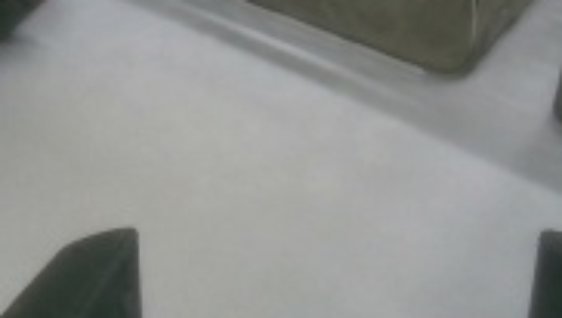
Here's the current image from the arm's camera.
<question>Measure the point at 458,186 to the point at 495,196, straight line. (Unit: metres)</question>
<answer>0.011 m</answer>
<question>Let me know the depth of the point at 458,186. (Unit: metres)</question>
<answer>0.207 m</answer>
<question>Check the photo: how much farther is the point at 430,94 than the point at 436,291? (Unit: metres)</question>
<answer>0.053 m</answer>
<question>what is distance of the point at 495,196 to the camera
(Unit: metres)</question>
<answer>0.202 m</answer>
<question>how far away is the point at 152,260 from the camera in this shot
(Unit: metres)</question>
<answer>0.205 m</answer>
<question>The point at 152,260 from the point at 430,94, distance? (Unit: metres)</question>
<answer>0.110 m</answer>
